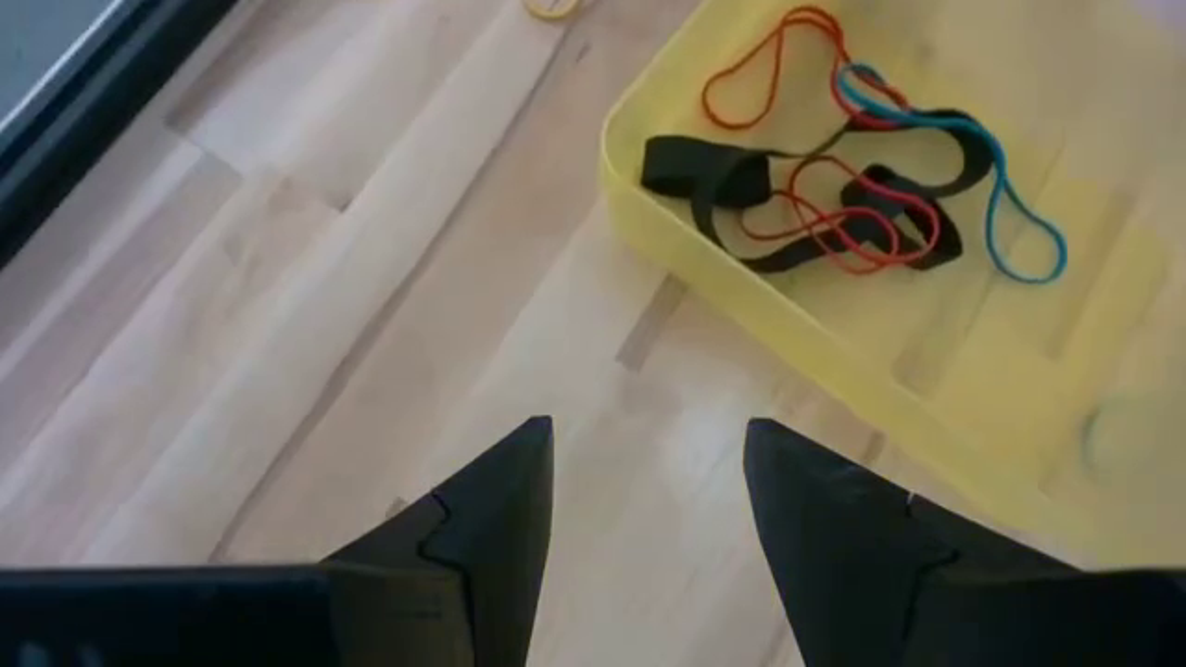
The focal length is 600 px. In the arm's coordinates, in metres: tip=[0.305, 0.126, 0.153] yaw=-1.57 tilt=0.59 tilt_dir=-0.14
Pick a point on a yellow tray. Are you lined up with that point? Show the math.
Yellow tray: at (1010, 377)
Spot straight below the gripper: (591, 467)
Error right in the image ≈ 0.192 m
Error up in the image ≈ 0.039 m
Image right, in the arm's axes = (cos(yaw), sin(yaw)) = (cos(-1.57), sin(-1.57)) = (0.001, -1.000)
Image up, in the arm's axes = (-sin(yaw), cos(yaw)) = (1.000, 0.001)
Move = error right * image right + error up * image up = 0.192 * (0.001, -1.000) + 0.039 * (1.000, 0.001) = (0.039, -0.192) m
Goal = tip + move = (0.305, 0.126) + (0.039, -0.192) = (0.344, -0.066) m
Distance to move = sqrt(0.039^2 + (-0.192)^2) = 0.196 m
Lined up (within 0.02 m)? 0.196 >= 0.02, so no
